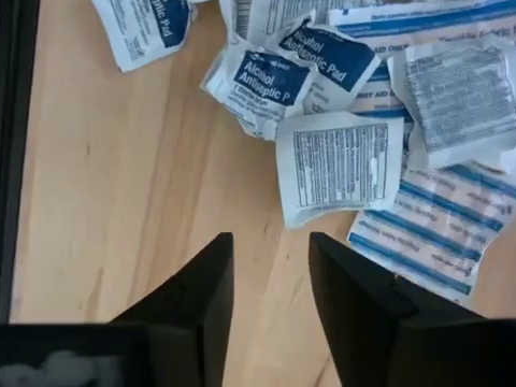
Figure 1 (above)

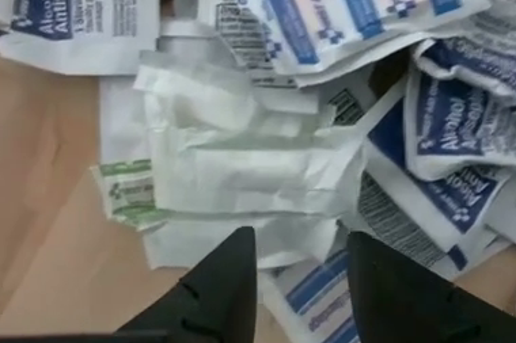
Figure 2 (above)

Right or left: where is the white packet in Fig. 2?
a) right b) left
b
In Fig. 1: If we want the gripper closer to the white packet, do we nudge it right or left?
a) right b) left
a
